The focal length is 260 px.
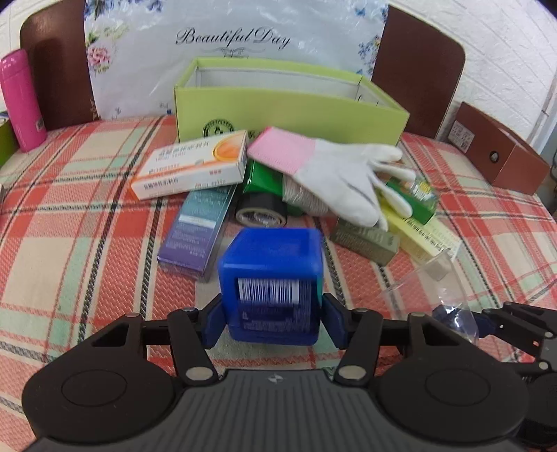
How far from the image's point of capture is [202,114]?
24.7 cm

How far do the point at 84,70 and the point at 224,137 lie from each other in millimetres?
322

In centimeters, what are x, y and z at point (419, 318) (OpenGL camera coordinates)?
(5.8, -3.3, -8.8)

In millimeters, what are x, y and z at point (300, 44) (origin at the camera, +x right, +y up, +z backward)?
(39, 298, -321)

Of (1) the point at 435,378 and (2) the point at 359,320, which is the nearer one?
(1) the point at 435,378

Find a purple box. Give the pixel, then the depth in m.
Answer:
[198,229], 0.197 m

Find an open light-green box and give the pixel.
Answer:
[285, 101]

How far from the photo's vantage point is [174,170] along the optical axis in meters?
0.217

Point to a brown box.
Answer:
(494, 153)

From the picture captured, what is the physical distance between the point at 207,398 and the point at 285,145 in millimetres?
222

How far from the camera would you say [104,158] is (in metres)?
0.272

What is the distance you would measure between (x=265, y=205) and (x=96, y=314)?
0.544 ft

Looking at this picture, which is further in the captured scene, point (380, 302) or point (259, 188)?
point (259, 188)

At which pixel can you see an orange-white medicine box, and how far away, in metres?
(191, 167), 0.214 metres

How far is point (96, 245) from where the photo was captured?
19.6cm

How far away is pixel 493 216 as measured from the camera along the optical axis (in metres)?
0.323

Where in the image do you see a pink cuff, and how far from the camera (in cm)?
[282, 150], 22.9 cm

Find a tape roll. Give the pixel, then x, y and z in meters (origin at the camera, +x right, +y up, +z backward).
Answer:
(261,212), at (-0.012, 0.020, -0.225)

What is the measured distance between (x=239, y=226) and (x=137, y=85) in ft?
1.052

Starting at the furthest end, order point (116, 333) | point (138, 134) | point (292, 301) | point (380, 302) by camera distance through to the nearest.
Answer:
1. point (138, 134)
2. point (380, 302)
3. point (292, 301)
4. point (116, 333)

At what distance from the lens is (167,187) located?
0.219 meters

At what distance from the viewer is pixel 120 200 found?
0.762 ft

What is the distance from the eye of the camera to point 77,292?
6.45 inches
